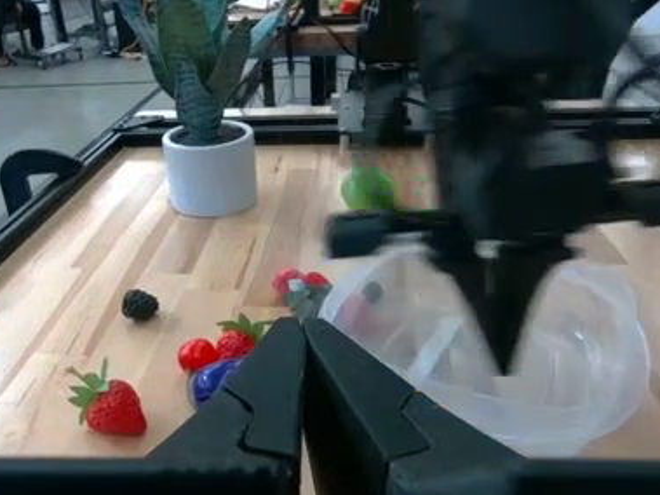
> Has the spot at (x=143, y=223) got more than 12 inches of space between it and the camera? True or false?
true
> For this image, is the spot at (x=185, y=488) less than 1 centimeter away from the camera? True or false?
false
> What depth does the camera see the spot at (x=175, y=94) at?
Looks like 53.5 centimeters.
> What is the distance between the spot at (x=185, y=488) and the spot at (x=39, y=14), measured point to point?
Just about 547.5 centimeters.
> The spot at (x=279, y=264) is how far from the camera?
Its depth is about 46.9 centimeters.
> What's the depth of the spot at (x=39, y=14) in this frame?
Estimated at 450.0 centimeters.
